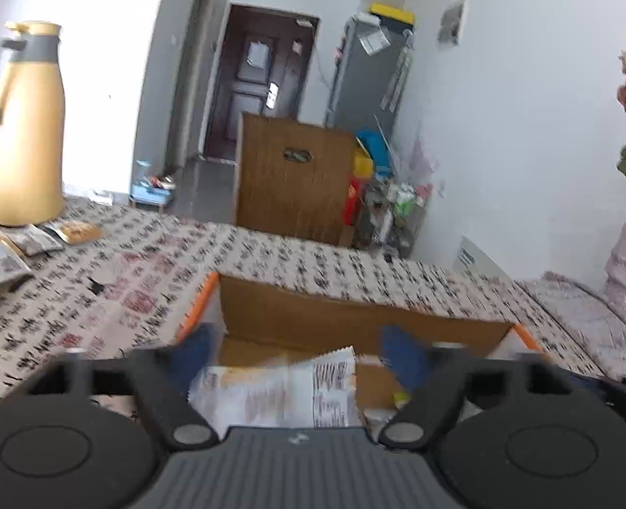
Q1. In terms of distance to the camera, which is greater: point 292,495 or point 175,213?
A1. point 175,213

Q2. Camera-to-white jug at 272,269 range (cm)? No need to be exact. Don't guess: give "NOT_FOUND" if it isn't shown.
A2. NOT_FOUND

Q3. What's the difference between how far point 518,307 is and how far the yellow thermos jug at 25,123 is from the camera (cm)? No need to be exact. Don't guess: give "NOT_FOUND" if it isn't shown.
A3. 20 cm

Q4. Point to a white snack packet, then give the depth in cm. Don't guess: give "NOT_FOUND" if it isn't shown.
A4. 277,392, 21 cm

